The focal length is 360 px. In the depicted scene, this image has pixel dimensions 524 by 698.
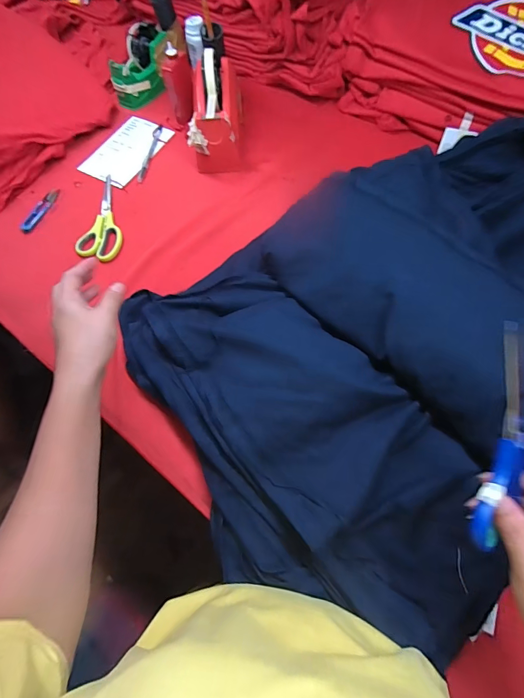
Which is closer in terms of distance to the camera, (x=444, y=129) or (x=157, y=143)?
(x=444, y=129)

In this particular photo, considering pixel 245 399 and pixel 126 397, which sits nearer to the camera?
pixel 245 399

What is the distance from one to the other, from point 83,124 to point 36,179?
0.474ft

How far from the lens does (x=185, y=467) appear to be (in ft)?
1.452

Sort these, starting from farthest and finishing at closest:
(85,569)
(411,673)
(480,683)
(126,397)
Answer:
(126,397), (480,683), (85,569), (411,673)

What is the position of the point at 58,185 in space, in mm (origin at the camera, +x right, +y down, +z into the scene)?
(-369, -296, 657)

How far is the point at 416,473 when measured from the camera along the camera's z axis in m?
0.386

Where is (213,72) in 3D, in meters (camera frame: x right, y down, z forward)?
(-0.079, -0.449, 0.588)

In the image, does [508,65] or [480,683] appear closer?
[480,683]

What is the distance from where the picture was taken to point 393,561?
0.369 metres

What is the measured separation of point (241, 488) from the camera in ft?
1.307

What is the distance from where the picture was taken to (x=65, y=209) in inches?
25.19

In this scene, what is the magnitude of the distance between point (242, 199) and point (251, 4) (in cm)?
34.4

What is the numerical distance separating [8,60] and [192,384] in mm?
883

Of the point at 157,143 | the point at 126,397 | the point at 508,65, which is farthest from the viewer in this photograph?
the point at 157,143

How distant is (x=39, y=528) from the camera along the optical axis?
299 mm

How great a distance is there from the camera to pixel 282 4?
609 millimetres

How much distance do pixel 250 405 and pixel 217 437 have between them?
0.051 m

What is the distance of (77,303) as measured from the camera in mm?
353

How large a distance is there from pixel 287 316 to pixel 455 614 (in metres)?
0.344

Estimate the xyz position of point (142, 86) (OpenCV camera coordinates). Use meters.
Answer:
(-0.234, -0.515, 0.712)

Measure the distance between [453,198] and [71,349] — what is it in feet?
1.664

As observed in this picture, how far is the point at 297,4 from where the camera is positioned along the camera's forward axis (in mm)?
609
